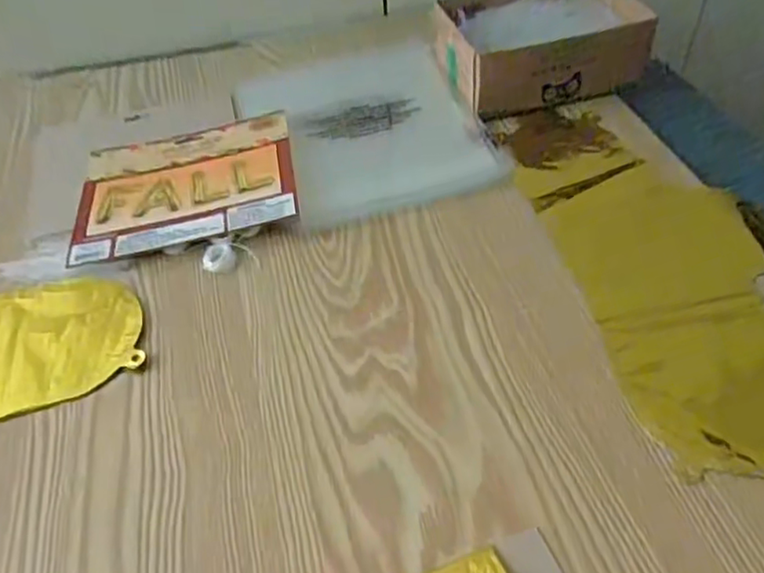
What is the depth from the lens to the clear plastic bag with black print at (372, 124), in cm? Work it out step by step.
Edges: (232, 98), (512, 166)
Real size parallel to the image plane ≈ 28.0 cm
Size in pixels = √((512 - 232)² + (166 - 98)²) = 288 px
Focal length ≈ 620 px
Distance from the camera = focal length × real size / size in pixels = 620 × 28.0 / 288 = 60.3 cm
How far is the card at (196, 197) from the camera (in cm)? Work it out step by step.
Edges: (77, 210), (292, 165)
Real size parallel to the image plane ≈ 19.9 cm
Size in pixels = √((292 - 77)² + (210 - 165)²) = 220 px
Distance from the camera = focal length × real size / size in pixels = 620 × 19.9 / 220 = 56.1 cm
